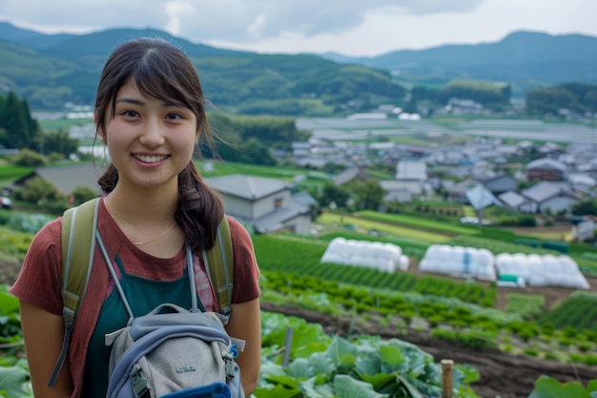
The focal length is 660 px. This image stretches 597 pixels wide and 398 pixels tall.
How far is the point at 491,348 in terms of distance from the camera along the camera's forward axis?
444 inches

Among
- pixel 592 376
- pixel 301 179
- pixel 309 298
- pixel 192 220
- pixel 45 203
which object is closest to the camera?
pixel 192 220

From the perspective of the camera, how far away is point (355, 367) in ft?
10.4

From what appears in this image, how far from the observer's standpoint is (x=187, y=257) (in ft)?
5.80

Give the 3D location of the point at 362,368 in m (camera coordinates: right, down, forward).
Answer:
(0.31, 0.82, 3.18)

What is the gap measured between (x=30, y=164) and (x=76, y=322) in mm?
46205

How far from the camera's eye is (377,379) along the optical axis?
301 cm

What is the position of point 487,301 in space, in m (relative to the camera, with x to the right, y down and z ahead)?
(6.07, 3.27, 21.22)

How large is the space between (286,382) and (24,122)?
4786 centimetres

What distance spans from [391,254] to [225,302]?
2630 cm

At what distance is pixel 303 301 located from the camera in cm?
1332

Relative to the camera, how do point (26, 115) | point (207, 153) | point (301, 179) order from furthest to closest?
point (301, 179) > point (26, 115) > point (207, 153)

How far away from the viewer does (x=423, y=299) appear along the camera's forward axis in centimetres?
1877

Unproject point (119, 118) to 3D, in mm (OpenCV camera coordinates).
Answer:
(-461, -207, 1707)

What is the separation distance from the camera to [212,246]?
5.87 feet

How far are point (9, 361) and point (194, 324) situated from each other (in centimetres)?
280

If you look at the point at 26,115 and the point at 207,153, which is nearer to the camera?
the point at 207,153

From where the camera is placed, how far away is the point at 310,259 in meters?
28.9

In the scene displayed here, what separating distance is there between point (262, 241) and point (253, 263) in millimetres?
30155

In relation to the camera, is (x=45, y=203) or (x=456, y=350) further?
(x=45, y=203)

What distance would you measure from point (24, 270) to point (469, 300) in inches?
864

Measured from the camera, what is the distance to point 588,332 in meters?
15.7

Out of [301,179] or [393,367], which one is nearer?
[393,367]
